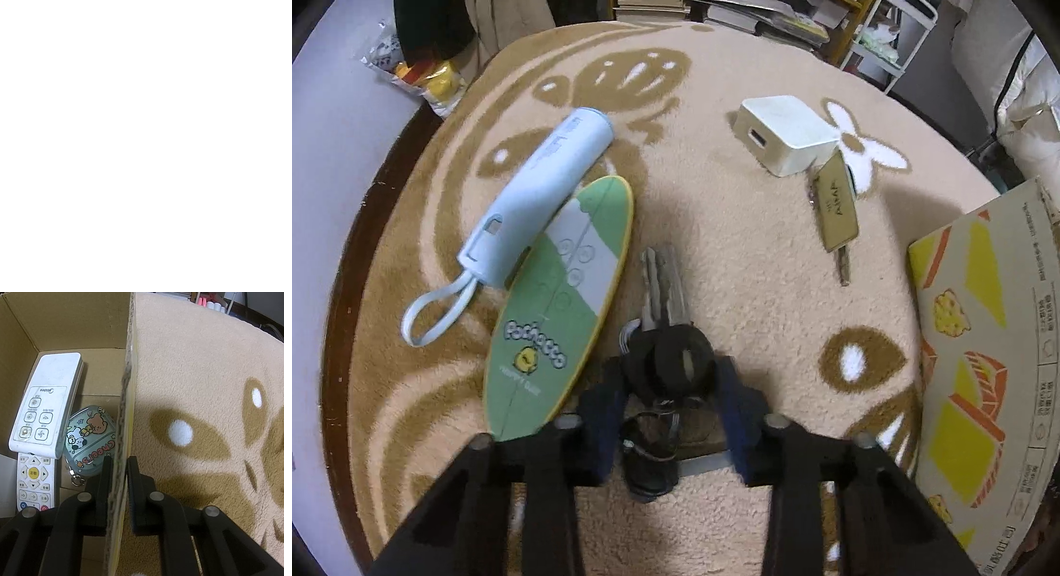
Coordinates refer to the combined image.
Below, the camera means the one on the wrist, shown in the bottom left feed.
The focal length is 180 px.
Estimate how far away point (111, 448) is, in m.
0.146
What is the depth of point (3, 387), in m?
0.168
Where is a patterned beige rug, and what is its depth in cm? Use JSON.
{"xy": [236, 397], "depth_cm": 19.0}
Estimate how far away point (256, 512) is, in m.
0.133
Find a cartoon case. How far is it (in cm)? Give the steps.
Pixel: (90, 437)
Edges: (83, 479), (97, 406)
Size in pixels = √((97 - 83)² + (479 - 406)²) = 74 px
True size ≈ 6.6 cm
Distance = focal length · true size / size in pixels = 180 · 6.6 / 74 = 16.1 cm
